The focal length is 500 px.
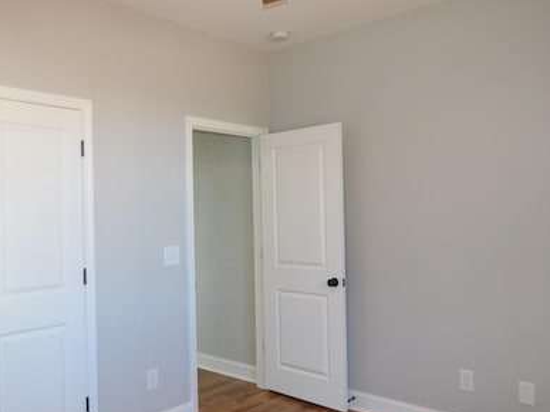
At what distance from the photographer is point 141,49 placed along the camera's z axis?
3258 millimetres

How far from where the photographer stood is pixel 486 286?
3149 mm

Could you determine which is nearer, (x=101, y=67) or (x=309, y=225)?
(x=101, y=67)

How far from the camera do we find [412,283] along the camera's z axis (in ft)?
11.3

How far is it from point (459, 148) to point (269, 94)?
167 cm

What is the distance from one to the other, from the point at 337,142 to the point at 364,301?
3.85 feet

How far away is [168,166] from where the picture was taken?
3376mm

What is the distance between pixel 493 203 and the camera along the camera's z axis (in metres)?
3.12

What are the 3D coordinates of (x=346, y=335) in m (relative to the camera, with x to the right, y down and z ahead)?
(0.51, 0.94, 3.63)

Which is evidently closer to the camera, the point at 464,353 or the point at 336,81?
the point at 464,353

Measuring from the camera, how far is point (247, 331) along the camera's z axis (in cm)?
440

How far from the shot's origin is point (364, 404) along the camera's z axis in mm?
3653

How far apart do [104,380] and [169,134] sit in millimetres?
1638

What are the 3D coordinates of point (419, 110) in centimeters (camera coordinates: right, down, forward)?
(97, -64, 341)

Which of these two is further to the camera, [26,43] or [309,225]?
[309,225]

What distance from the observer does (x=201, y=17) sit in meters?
3.41

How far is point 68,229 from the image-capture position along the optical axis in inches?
110

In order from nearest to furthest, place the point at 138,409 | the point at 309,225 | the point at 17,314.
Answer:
1. the point at 17,314
2. the point at 138,409
3. the point at 309,225

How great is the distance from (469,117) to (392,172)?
2.01 feet

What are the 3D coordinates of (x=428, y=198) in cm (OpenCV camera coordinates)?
(101, -5, 338)

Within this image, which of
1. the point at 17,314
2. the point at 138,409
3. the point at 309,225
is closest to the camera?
the point at 17,314

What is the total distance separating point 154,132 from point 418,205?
1840 millimetres

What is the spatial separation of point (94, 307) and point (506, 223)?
251 cm
